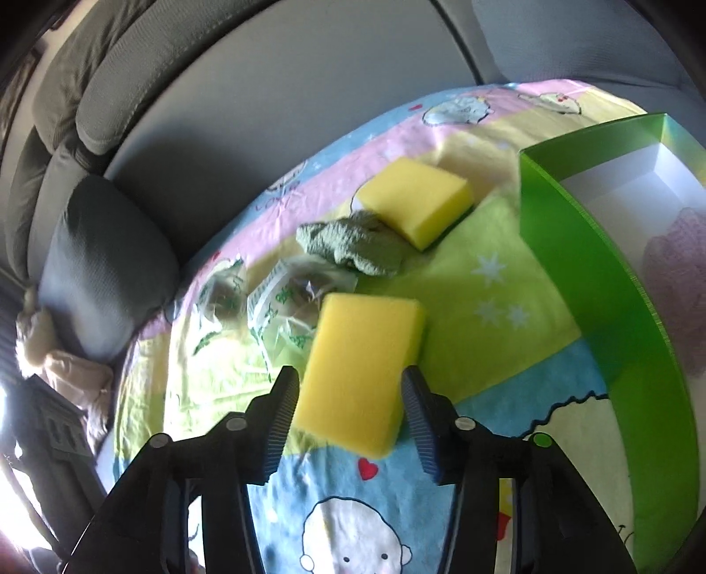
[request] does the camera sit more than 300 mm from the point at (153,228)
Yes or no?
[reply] yes
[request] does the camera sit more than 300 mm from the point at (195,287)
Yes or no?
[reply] yes
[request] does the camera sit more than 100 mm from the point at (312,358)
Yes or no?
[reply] yes
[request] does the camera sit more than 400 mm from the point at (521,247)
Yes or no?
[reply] no
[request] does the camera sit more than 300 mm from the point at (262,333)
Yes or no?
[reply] no
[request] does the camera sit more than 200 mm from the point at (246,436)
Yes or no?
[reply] no
